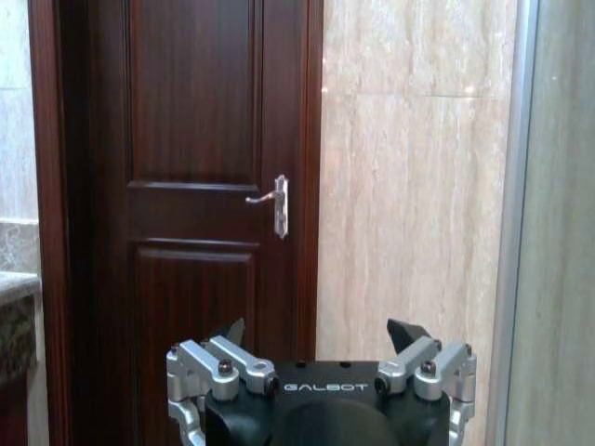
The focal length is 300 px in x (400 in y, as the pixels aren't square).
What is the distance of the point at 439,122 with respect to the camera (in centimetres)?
78.1

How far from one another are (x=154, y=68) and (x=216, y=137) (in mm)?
242

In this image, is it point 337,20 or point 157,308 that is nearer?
point 337,20

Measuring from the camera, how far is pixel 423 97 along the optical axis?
78.1 cm

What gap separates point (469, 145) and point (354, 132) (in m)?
0.296

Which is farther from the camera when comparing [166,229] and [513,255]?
[166,229]

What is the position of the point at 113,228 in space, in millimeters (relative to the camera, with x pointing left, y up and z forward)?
(592, -5, 945)

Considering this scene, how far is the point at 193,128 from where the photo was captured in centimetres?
91.2

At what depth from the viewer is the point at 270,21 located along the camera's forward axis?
87.9cm

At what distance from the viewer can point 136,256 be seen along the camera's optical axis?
948 millimetres

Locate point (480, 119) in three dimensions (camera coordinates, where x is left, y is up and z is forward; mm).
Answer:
(-456, 205, 774)

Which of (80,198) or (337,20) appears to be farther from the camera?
(80,198)

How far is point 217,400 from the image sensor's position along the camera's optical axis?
0.119 m

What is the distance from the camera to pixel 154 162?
926mm

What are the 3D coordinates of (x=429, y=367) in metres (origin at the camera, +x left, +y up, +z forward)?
(-0.054, -0.045, 0.128)

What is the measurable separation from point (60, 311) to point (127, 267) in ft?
0.623

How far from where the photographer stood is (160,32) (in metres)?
0.901

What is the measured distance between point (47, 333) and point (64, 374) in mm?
105

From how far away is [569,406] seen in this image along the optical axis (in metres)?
0.753

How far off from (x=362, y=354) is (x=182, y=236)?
0.595 m

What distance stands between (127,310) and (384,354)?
2.617ft
